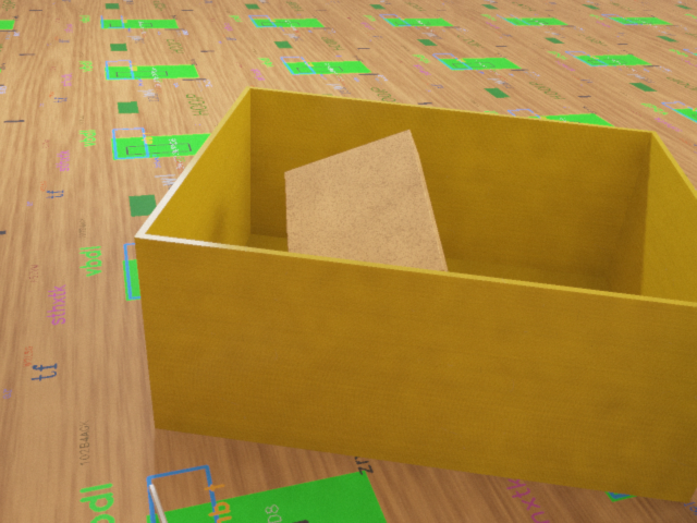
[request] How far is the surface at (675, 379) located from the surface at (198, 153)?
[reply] 15.0 in.
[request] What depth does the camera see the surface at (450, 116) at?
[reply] 26.8 in.
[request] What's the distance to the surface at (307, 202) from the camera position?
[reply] 23.0 in.
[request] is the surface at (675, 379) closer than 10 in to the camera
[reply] No.
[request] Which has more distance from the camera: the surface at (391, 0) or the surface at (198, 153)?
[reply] The surface at (391, 0).
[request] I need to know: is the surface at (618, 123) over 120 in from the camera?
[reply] No.
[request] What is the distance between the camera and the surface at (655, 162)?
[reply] 25.5 in.
